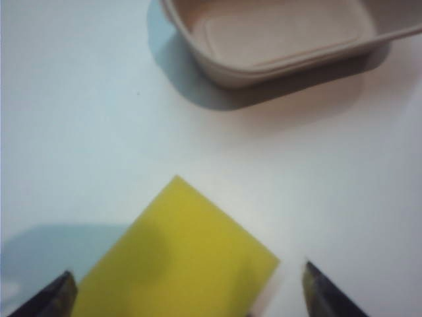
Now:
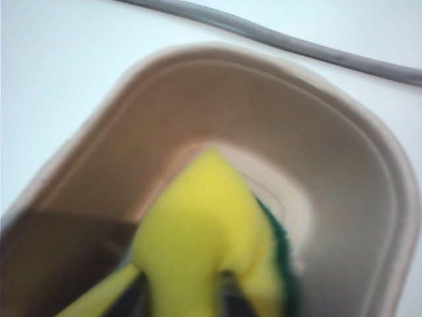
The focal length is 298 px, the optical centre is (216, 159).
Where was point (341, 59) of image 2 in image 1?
out of view
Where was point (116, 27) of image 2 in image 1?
out of view
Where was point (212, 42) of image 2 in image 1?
out of view
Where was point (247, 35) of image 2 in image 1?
out of view
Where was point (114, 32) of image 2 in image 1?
out of view
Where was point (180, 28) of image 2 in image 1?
out of view
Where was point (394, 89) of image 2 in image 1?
out of view
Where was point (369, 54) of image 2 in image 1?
out of view
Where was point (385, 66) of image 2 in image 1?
out of view
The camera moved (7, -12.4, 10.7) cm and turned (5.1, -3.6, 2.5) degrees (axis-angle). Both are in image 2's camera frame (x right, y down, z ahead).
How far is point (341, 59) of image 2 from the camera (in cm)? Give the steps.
In image 1: out of view, so can't triangulate
Depth ≈ 18.0 cm
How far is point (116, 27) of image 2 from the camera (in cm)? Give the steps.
In image 1: out of view, so can't triangulate
Depth ≈ 17.7 cm
